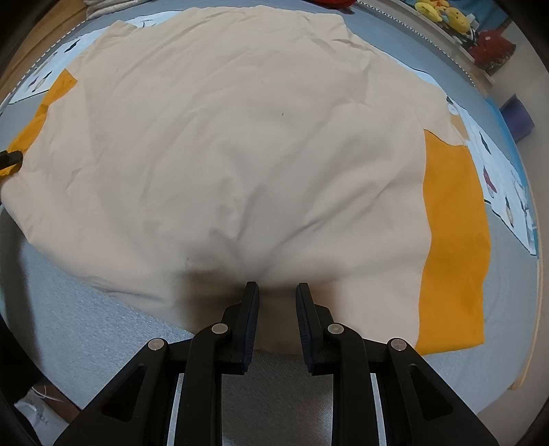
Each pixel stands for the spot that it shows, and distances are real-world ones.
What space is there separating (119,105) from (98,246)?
14.5 cm

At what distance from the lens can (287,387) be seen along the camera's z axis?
0.112 m

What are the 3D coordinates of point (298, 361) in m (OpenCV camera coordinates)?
(0.015, 0.082, 0.118)

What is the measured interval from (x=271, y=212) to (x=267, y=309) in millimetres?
60

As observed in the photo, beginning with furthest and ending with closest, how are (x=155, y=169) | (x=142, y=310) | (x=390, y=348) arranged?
(x=155, y=169) > (x=142, y=310) > (x=390, y=348)

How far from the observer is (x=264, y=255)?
0.129m

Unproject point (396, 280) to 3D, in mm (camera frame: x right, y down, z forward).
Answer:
(94, 37, 142)

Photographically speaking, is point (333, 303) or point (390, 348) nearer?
point (390, 348)

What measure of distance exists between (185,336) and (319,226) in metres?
0.111

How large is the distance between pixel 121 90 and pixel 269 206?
211mm

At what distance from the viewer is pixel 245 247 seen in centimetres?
12.8

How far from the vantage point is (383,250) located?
5.58 inches

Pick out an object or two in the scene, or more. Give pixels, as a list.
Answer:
- printed sheet [504,178]
- blue box [517,116]
- large cream shirt [247,144]

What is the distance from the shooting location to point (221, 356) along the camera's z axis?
0.061 meters

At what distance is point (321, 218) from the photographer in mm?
139

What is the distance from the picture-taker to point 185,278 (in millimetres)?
118

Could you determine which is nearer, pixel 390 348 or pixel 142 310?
pixel 390 348

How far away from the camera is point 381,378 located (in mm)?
61
